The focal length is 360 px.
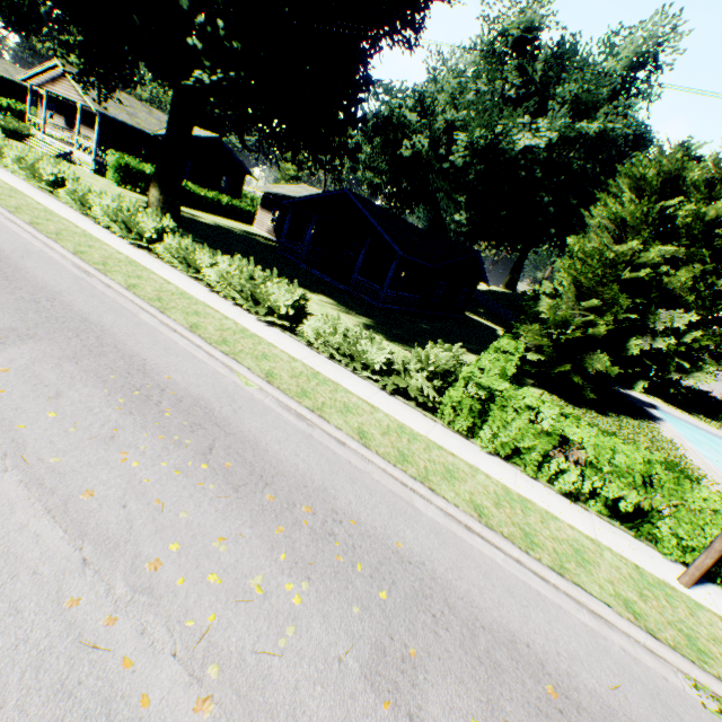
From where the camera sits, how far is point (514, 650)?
454 centimetres

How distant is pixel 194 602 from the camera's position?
12.0ft

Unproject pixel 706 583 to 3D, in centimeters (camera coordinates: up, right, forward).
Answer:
(-463, 719, 751)

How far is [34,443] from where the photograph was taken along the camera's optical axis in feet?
15.1

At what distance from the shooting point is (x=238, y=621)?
12.0 ft

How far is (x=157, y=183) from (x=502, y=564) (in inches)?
948

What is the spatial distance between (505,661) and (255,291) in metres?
11.1

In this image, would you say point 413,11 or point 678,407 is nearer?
point 413,11

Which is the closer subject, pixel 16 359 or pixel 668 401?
pixel 16 359

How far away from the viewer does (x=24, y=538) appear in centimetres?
359

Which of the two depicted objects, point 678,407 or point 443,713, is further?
point 678,407

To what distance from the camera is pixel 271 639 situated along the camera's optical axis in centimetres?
362

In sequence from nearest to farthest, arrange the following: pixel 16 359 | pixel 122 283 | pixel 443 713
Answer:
pixel 443 713 → pixel 16 359 → pixel 122 283

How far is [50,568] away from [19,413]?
8.52ft

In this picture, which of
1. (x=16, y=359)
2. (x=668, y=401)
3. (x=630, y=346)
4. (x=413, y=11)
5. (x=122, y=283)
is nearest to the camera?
(x=16, y=359)

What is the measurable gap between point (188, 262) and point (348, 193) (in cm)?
1275

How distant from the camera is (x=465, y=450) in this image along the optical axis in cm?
888

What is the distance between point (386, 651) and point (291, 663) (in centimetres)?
107

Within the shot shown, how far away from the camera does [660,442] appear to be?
17.7 m

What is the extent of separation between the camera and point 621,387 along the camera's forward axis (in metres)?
32.4

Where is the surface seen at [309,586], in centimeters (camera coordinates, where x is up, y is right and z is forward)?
(-267, -61, 428)

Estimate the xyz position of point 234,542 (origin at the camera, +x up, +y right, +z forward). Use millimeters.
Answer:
(-2218, -1555, 4422)

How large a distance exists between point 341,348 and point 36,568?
8.22 metres
